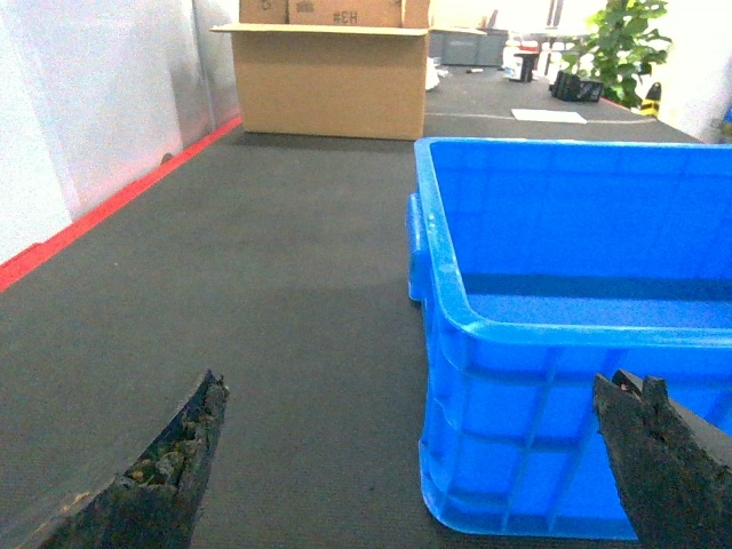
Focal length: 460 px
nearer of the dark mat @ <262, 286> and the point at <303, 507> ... the point at <303, 507>
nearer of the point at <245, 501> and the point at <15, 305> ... the point at <245, 501>
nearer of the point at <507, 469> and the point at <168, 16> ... the point at <507, 469>
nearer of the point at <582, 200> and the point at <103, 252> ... the point at <582, 200>
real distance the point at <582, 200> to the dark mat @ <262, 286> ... 38cm
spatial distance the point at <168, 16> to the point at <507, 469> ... 114cm
